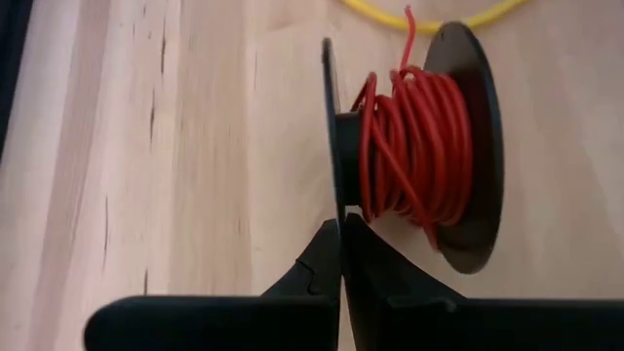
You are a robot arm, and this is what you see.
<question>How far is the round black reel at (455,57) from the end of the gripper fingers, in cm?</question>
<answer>6cm.</answer>
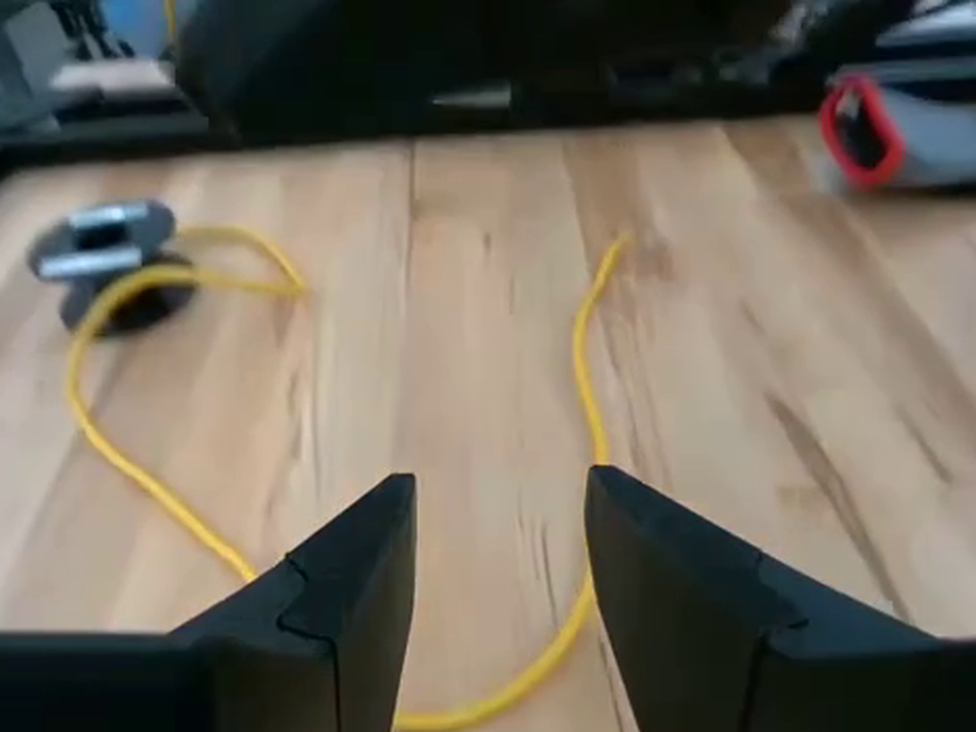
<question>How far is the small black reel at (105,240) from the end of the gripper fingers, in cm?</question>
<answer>29cm.</answer>
